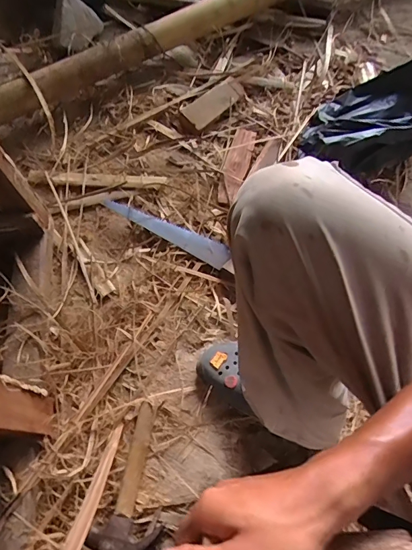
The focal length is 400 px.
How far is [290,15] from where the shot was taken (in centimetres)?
108.6

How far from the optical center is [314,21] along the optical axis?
3.533ft

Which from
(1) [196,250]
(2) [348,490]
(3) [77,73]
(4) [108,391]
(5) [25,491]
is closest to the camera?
(2) [348,490]

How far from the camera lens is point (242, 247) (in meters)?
0.357

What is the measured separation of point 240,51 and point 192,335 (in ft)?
2.446

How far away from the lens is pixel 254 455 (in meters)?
0.681

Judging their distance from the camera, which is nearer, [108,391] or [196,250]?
[108,391]

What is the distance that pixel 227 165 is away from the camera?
0.886m

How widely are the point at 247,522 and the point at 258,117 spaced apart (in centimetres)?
88.7

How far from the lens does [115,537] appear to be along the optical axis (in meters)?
0.580

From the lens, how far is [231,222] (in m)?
0.386

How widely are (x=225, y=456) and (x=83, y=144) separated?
0.716 m

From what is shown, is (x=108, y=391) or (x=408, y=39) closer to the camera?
(x=108, y=391)

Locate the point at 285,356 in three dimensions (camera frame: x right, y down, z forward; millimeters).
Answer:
(95, 98, 474)

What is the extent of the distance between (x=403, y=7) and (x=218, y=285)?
1.016m

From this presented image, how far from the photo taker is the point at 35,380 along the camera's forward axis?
0.652 meters

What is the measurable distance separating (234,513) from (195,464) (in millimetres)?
423

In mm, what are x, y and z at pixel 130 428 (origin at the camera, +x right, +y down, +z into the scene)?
(-129, 261, 677)

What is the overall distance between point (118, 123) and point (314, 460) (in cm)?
85.1

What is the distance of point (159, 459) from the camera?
25.84 inches

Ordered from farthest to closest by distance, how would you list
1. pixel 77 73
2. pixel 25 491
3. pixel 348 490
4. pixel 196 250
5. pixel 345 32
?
pixel 345 32 → pixel 77 73 → pixel 196 250 → pixel 25 491 → pixel 348 490

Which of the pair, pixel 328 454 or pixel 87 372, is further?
pixel 87 372

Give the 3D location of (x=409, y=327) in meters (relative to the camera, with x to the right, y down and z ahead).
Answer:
(0.179, 0.046, 0.349)
